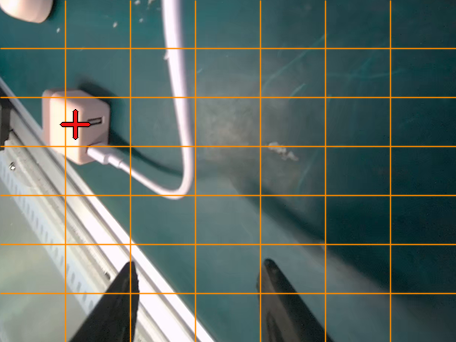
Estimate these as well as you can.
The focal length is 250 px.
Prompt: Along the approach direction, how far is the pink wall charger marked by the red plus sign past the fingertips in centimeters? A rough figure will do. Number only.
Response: 9

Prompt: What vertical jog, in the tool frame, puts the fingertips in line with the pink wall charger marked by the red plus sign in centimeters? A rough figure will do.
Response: up 2

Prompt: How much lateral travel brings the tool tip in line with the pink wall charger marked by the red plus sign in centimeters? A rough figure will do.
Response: left 8

